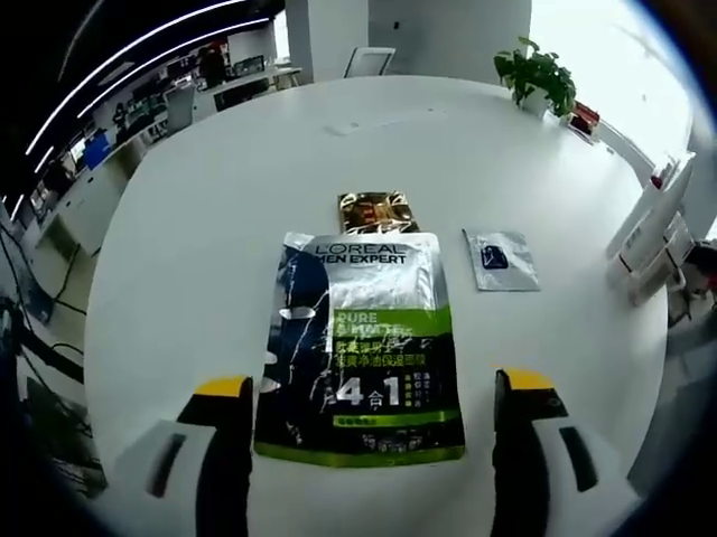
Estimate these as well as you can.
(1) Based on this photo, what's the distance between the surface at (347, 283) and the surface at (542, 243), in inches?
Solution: I get 7.9 inches.
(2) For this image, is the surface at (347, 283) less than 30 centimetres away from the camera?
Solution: yes
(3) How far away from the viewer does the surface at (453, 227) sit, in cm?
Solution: Looks like 19.7 centimetres.
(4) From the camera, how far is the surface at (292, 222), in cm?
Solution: The depth is 20.3 centimetres.
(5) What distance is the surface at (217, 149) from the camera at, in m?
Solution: Close to 0.338 metres.
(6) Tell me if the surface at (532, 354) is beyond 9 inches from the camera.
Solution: no
